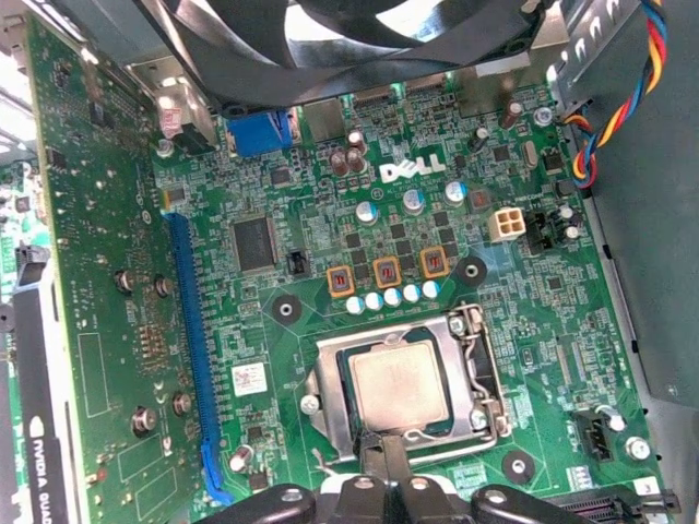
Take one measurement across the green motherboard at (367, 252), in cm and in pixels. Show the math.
Physical size ~ 18.1 cm
Edges: (58, 273), (592, 238)
Size in pixels = sqrt((592 - 58)**2 + (273 - 238)**2) = 535 px
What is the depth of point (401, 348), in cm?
16.3
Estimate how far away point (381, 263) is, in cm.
16.7
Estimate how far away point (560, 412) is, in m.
0.162
